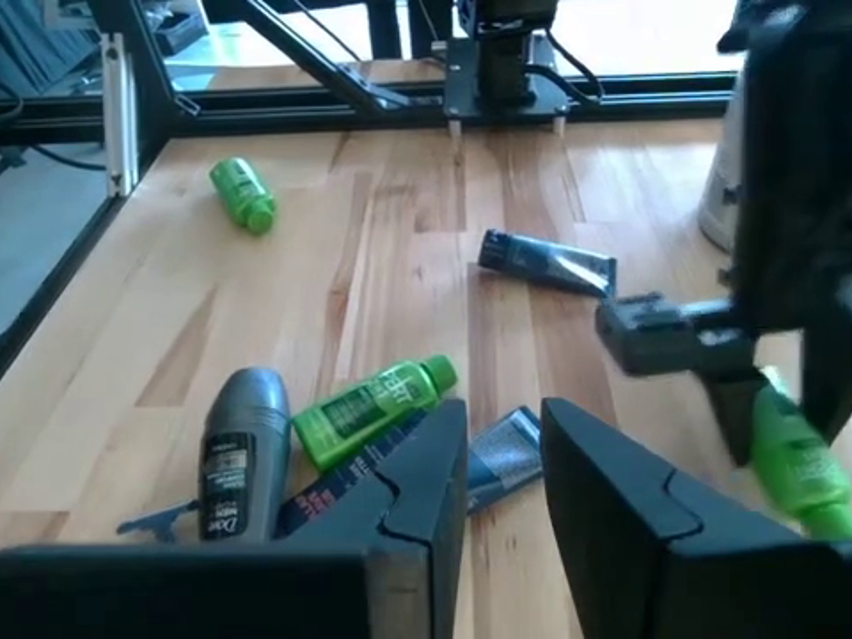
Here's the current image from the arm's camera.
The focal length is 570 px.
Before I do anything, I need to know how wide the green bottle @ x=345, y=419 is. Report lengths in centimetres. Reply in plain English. To fit around the green bottle @ x=345, y=419, the fingers should spread 3.0 centimetres.
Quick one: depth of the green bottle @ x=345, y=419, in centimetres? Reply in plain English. From the viewpoint of this photo, the green bottle @ x=345, y=419 is 32.0 centimetres away.
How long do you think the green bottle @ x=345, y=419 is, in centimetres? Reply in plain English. The estimated length of the green bottle @ x=345, y=419 is 9.7 centimetres.
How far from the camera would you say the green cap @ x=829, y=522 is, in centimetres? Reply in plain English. From where the picture was taken, the green cap @ x=829, y=522 is about 25.5 centimetres away.
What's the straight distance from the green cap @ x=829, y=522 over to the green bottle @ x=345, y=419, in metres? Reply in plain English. The segment joining the green cap @ x=829, y=522 and the green bottle @ x=345, y=419 has a length of 0.242 metres.
